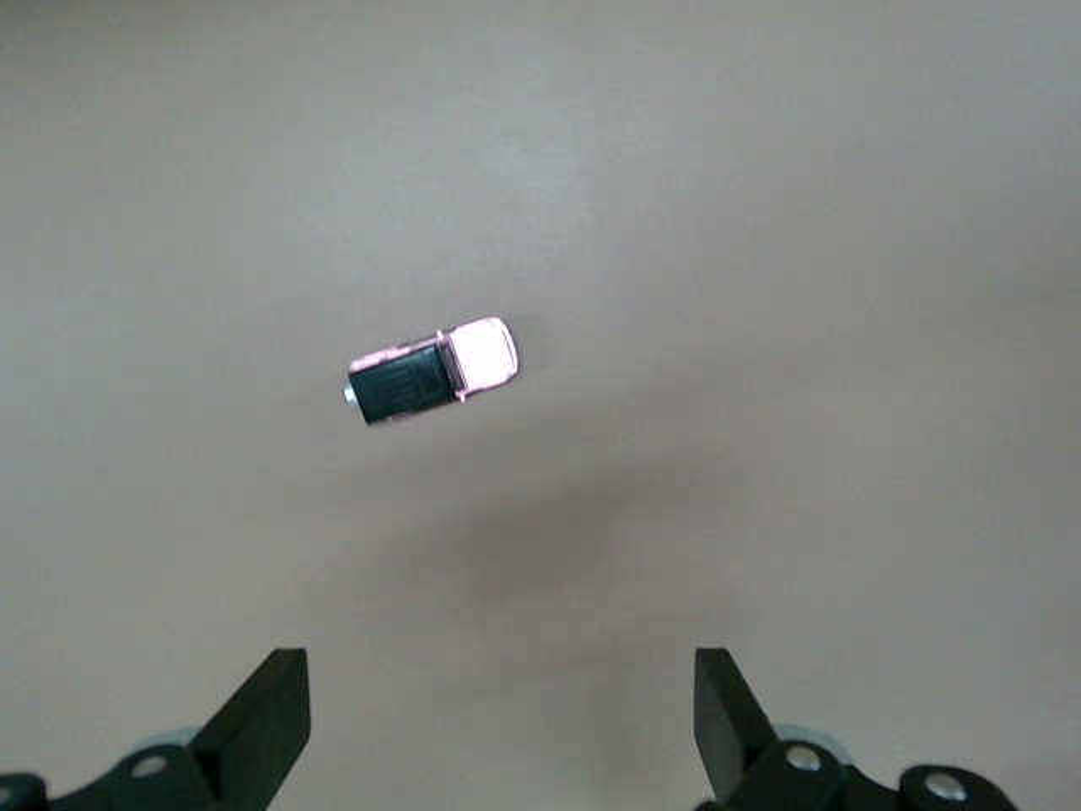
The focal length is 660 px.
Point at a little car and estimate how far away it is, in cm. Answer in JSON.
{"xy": [436, 370], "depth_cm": 49.1}
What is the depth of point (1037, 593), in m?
0.592
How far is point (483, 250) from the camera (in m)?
0.515
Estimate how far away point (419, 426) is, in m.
0.540
